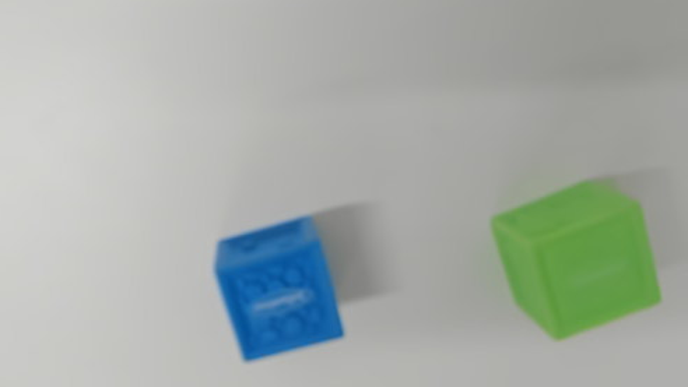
the bench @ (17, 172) depth: 38.1cm
the green cube @ (575, 259) width across: 7.3cm
real distance the blue cube @ (278, 292) to the green cube @ (575, 259): 14.2cm
the green cube @ (575, 259) depth from viewpoint: 33.9cm
